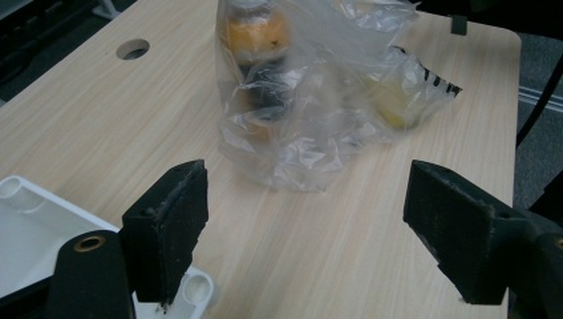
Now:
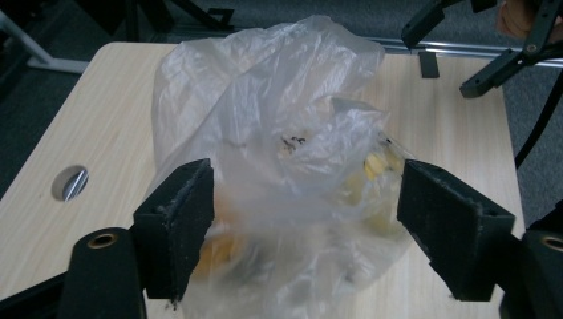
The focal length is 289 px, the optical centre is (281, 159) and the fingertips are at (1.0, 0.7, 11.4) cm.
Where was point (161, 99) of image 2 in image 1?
out of view
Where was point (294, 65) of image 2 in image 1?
out of view
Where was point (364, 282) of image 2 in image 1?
[367, 150]
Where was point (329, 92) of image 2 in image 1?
out of view
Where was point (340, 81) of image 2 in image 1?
out of view
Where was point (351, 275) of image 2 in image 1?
[356, 142]
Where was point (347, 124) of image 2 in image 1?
[382, 14]
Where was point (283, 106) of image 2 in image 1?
out of view
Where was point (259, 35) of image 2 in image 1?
out of view
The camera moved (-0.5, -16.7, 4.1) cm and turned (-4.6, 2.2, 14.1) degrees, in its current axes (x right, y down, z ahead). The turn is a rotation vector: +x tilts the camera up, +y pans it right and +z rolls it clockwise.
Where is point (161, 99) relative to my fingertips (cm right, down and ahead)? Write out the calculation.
In image 1: out of view, so can't triangulate
Depth by eye ~ 26.3 cm
Right of the camera ~ -11.0 cm
Down from the camera ~ -5.6 cm
From the fingertips = (right, down, depth) - fingertips = (-11.0, -5.6, 26.3) - (1.0, 0.7, 11.4) = (-12.0, -6.3, 14.9) cm
Between the fingers? no
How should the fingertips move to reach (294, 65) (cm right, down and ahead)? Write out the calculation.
In image 1: out of view, so can't triangulate
Depth by eye ~ 20.0 cm
Right of the camera = (x - centre x) * depth / focal length = (294 - 281) * 20.0 / 289 = 0.9 cm
Down from the camera = (y - centre y) * depth / focal length = (65 - 159) * 20.0 / 289 = -6.5 cm
From the fingertips = (right, down, depth) - fingertips = (0.9, -6.5, 20.0) - (1.0, 0.7, 11.4) = (-0.1, -7.2, 8.6) cm
Between the fingers? no
